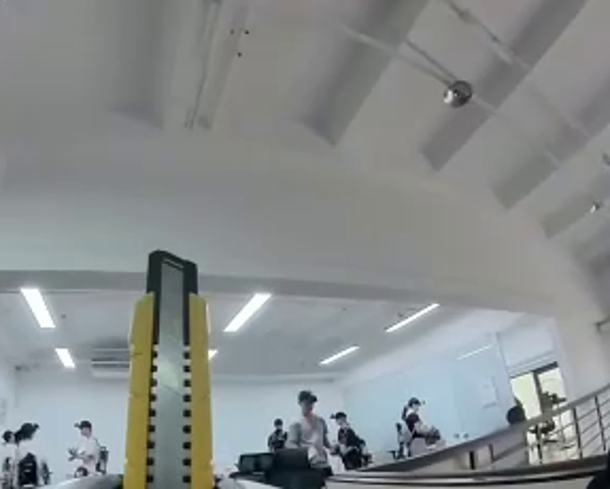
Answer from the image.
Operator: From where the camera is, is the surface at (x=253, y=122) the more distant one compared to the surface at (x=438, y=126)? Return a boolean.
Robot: False
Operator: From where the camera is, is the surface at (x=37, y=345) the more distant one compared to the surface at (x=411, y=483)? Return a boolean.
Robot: True
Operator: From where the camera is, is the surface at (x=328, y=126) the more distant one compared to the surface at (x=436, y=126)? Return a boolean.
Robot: False
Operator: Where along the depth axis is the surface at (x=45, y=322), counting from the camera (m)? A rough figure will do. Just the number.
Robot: 3.2
